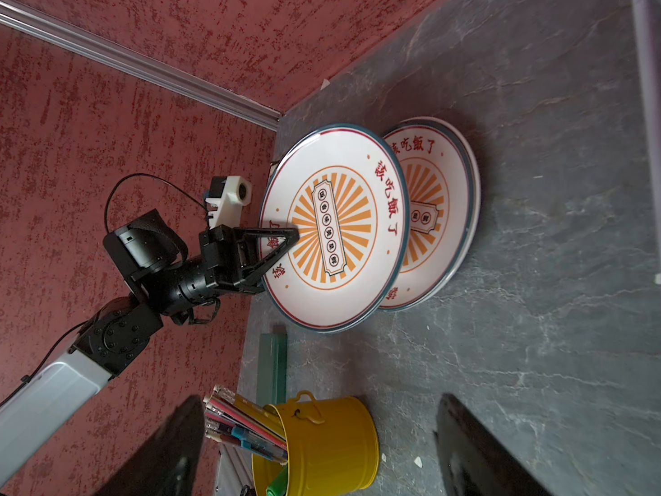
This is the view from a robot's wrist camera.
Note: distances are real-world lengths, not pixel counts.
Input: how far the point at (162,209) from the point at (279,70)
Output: 374 millimeters
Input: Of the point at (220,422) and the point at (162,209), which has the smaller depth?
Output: The point at (220,422)
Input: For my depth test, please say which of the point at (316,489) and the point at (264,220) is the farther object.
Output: The point at (264,220)
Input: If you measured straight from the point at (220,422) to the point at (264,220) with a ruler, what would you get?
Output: 212 millimeters
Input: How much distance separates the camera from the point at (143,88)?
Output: 624 millimeters
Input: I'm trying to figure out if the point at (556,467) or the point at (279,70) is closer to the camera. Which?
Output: The point at (556,467)
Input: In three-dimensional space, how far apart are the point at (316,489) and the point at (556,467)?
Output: 202 millimeters
